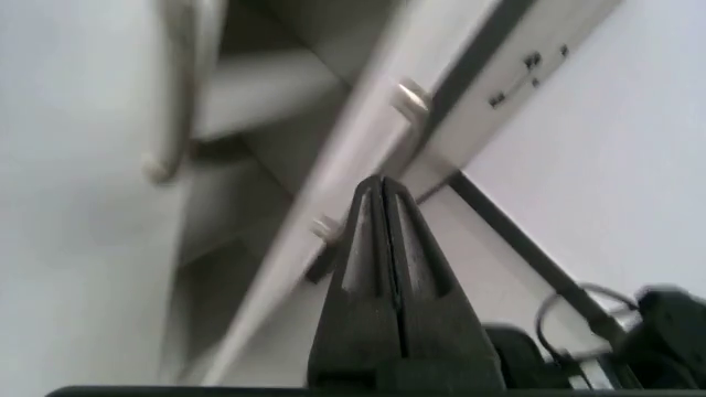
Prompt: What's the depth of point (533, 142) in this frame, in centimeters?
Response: That's 106.7 centimeters.

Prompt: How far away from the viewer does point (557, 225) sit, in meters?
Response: Depth: 1.112 meters.

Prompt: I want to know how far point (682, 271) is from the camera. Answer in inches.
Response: Somewhere near 36.9 inches.

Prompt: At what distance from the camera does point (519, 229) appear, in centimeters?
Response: About 119.0 centimeters.

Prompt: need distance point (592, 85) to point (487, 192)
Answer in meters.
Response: About 0.426 meters.

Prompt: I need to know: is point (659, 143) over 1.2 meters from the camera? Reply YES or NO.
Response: NO

